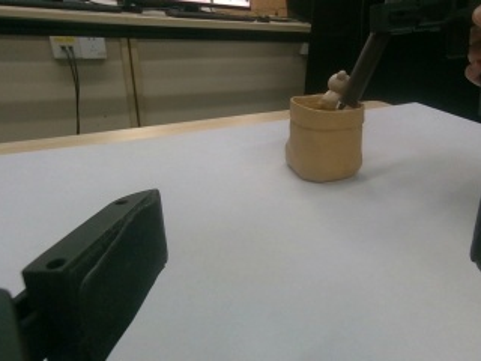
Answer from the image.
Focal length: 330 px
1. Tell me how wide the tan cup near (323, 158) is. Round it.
3 inches.
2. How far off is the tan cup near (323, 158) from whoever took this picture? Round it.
13 inches.
